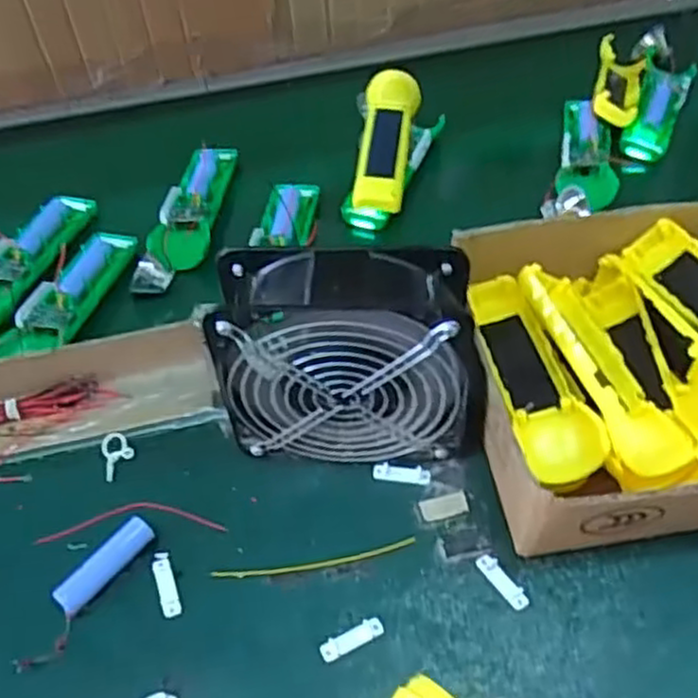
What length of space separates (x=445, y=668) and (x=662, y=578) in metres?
0.14

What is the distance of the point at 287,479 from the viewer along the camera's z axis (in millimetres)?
502

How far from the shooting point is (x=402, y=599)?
44.4 cm

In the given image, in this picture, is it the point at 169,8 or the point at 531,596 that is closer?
the point at 531,596

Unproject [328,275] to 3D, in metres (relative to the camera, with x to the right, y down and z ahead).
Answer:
(-0.011, -0.041, 0.412)

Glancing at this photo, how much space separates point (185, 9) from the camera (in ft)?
2.69

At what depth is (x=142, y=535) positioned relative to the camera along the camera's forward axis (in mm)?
471

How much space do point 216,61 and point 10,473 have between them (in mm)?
552

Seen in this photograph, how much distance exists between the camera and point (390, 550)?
0.47 metres

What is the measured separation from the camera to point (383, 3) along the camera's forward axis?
88.1 centimetres

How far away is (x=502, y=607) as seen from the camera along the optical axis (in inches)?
17.16

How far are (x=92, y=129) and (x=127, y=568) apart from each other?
602 millimetres

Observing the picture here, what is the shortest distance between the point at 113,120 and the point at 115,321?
13.44 inches

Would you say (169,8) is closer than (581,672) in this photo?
No

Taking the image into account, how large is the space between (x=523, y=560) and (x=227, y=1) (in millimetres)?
679

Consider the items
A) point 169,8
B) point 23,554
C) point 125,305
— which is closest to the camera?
point 23,554

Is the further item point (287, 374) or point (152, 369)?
point (152, 369)

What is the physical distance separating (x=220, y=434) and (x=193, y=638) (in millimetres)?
142

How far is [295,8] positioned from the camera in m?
0.85

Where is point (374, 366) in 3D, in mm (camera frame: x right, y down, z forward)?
(14, 10, 425)

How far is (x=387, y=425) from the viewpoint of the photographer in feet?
1.52

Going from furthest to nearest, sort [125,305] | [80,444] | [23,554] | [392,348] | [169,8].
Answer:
[169,8]
[125,305]
[80,444]
[23,554]
[392,348]

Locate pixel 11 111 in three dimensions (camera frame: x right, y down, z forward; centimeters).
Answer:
(-40.1, -28.3, 88.2)
